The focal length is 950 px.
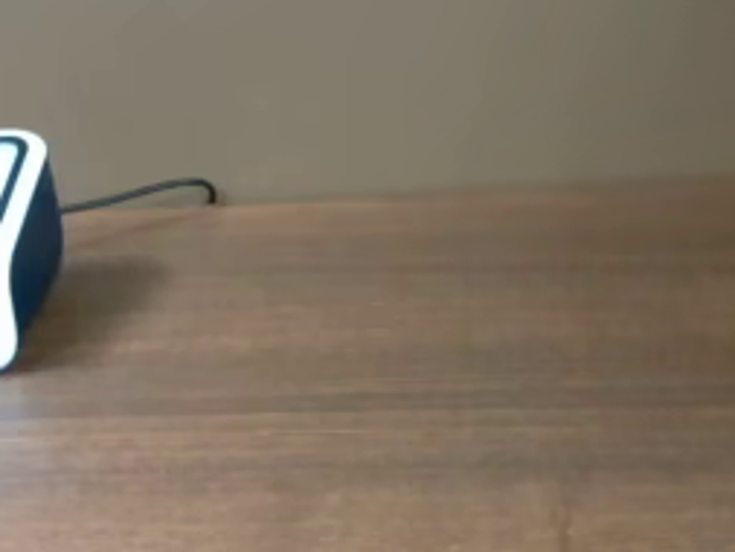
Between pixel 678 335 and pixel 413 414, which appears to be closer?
pixel 413 414

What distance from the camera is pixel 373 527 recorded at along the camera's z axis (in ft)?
1.20

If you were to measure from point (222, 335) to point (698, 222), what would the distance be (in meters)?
0.30

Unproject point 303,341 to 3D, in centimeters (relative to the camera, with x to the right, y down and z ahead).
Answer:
(-3.2, 3.3, 48.9)

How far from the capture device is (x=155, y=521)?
380 mm

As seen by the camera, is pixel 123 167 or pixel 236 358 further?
pixel 123 167

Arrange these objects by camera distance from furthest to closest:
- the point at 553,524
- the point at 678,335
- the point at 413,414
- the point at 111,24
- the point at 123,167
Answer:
the point at 123,167, the point at 111,24, the point at 678,335, the point at 413,414, the point at 553,524

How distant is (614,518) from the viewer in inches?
14.21

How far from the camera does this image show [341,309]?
0.51 m

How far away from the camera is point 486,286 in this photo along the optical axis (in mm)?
523

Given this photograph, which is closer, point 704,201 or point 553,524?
point 553,524

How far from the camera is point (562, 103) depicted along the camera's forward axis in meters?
0.61

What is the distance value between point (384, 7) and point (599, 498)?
33.9 centimetres

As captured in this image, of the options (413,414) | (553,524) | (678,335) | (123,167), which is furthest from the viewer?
(123,167)

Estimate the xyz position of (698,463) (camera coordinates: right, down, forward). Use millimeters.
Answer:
(135, 76, 383)

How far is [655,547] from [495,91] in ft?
1.12

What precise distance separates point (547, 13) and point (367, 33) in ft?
0.37

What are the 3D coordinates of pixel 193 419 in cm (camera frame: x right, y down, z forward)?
(-7.8, 6.4, 43.6)

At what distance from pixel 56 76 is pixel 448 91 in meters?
0.25

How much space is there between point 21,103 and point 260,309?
236 millimetres

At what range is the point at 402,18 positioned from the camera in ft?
1.92

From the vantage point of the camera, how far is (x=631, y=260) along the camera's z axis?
0.54 m

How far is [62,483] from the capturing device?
405 mm
